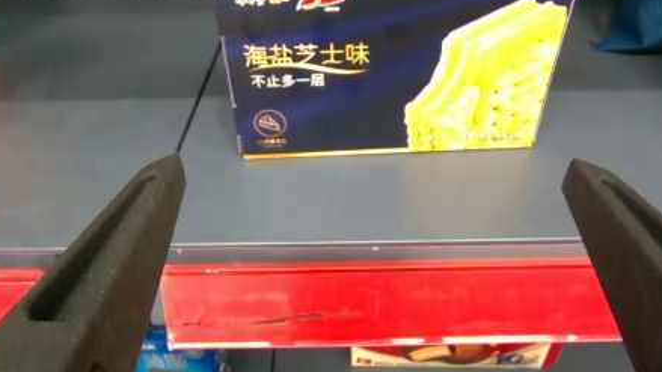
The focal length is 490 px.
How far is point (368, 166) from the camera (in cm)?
27.4
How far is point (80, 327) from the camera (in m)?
0.07
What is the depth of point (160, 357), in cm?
53.4
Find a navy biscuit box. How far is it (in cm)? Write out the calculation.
Position in the image: (394, 30)
Opposite edges: (223, 49), (561, 37)
Size in pixels = √((561 - 223)² + (49 - 37)²) = 338 px
Actual size ≈ 16.6 cm
Depth = focal length · actual size / size in pixels = 490 · 16.6 / 338 = 24.1 cm
